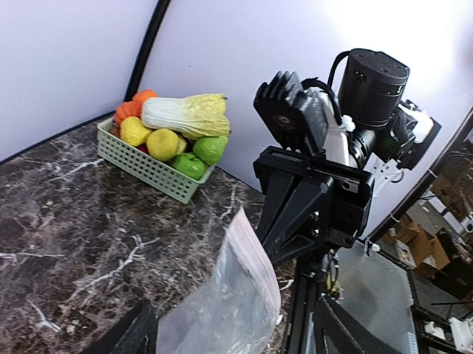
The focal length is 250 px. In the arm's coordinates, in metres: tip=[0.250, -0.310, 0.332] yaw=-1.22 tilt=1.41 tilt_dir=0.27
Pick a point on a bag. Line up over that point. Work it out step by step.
Bag: at (239, 311)
Going straight down, the gripper lands: below the picture
Offset right in the picture ≈ 0.014 m
Offset up in the picture ≈ 0.014 m
Picture right, in the arm's axes = (cos(yaw), sin(yaw)) = (cos(-1.22), sin(-1.22)) = (0.344, -0.939)
Picture up, in the arm's axes = (-sin(yaw), cos(yaw)) = (0.939, 0.344)
Move = offset right * picture right + offset up * picture up = 0.014 * (0.344, -0.939) + 0.014 * (0.939, 0.344) = (0.018, -0.008) m
Goal = tip + move = (0.250, -0.310) + (0.018, -0.008) = (0.268, -0.318) m
Length of the move = sqrt(0.018^2 + (-0.008)^2) = 0.01970 m
Lined up before the move (within 0.02 m)? 0.01970 < 0.02, so yes
